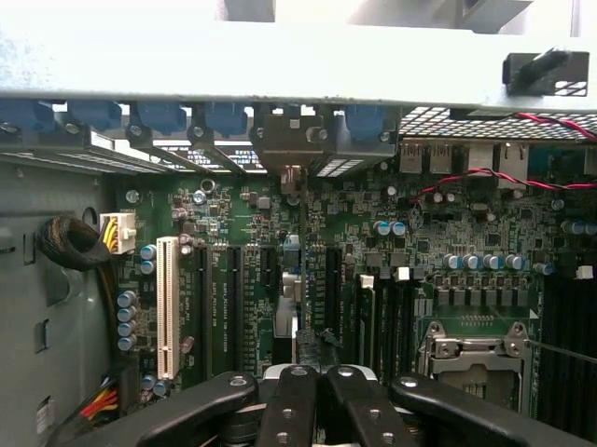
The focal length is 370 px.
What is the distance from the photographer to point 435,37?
79mm

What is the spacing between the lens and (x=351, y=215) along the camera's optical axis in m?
0.23

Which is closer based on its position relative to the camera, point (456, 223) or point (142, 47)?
point (142, 47)

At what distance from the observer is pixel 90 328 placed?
21.3 centimetres

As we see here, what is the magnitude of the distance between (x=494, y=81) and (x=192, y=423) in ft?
0.33

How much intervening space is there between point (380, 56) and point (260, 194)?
157 mm

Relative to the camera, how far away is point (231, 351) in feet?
0.77

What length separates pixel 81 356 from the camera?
8.03 inches

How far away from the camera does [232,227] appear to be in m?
0.23

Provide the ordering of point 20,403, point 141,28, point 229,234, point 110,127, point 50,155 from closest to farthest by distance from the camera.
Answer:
point 141,28
point 110,127
point 50,155
point 20,403
point 229,234

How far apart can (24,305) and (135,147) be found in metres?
0.10

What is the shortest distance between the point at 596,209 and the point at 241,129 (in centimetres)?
24.5

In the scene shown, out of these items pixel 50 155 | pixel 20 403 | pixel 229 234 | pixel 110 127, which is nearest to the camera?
pixel 110 127

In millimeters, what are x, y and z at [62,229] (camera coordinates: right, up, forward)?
(-110, -1, 170)

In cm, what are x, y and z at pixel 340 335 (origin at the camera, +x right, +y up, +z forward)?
(2.8, -6.9, 23.4)

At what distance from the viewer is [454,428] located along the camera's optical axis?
3.24 inches

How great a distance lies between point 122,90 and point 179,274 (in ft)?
0.54

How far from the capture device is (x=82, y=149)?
123 millimetres

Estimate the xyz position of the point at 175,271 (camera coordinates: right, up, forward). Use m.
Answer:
(-0.075, -0.027, 0.226)

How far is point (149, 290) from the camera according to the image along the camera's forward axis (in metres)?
0.23

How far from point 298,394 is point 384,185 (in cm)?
16.6

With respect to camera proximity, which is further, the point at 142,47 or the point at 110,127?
the point at 110,127
